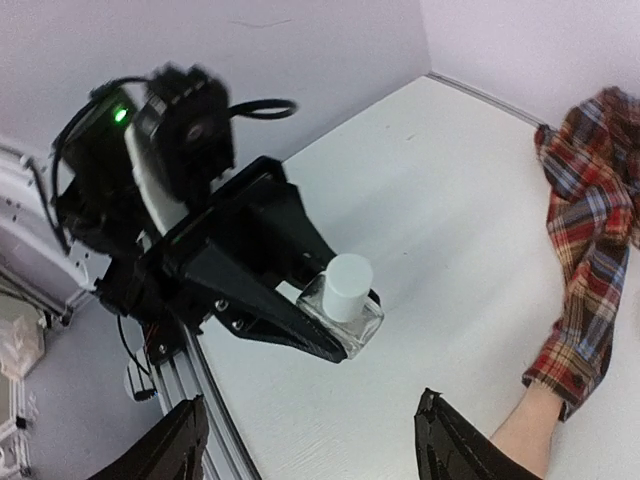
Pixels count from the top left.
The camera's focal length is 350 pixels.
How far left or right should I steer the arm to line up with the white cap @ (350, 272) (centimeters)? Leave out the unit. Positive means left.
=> -1
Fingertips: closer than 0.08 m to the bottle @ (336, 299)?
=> Yes.
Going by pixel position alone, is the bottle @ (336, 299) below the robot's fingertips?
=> No.
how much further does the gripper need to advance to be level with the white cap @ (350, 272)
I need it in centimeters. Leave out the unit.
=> 4
